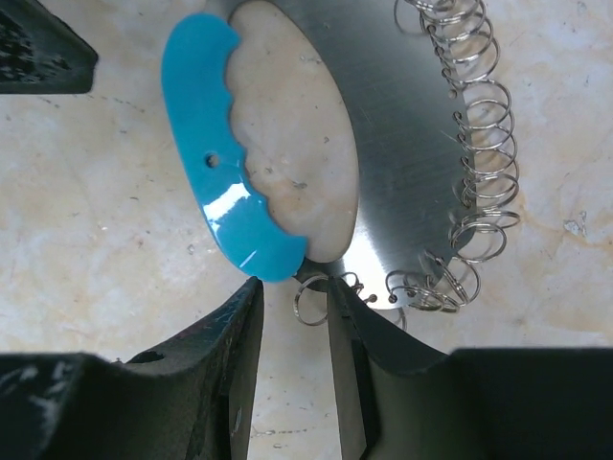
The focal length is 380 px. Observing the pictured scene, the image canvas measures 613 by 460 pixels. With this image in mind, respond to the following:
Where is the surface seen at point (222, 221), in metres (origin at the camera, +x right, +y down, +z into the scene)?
(-0.036, -0.005, 0.163)

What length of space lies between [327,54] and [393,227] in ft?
0.263

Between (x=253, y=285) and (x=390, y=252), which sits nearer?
(x=253, y=285)

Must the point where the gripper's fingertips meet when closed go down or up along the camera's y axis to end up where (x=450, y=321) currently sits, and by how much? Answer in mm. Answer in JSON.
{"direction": "down", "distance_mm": 21}

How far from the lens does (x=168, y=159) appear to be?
0.162 meters

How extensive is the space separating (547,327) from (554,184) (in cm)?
6.7

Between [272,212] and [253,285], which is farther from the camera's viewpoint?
[272,212]

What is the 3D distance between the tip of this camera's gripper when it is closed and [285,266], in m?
0.018

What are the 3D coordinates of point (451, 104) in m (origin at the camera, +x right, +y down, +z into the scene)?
(0.064, -0.056, 0.163)

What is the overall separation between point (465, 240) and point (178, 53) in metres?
0.148

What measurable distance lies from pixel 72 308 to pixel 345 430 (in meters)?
0.138

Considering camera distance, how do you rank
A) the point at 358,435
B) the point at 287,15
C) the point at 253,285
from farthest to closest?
the point at 287,15, the point at 253,285, the point at 358,435

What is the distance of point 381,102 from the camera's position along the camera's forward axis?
6.38 inches

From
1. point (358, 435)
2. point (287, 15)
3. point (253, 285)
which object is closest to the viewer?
point (358, 435)

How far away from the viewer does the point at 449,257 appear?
171 millimetres

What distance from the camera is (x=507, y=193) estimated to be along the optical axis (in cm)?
16.8

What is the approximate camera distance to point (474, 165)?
167mm

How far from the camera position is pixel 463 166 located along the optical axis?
166mm

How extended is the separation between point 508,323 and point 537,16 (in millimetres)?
137

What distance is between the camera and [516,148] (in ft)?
0.545

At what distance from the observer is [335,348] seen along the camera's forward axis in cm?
11.4

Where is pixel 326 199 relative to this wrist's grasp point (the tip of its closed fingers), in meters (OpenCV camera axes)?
(0.012, -0.035, 0.017)

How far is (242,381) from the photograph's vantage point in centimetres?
8.7

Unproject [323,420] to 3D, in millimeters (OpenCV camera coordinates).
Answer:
(8, 89, 177)

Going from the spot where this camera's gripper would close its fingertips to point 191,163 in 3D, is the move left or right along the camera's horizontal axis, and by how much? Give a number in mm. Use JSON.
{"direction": "left", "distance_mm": 45}

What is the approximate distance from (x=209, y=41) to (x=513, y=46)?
13.0 centimetres
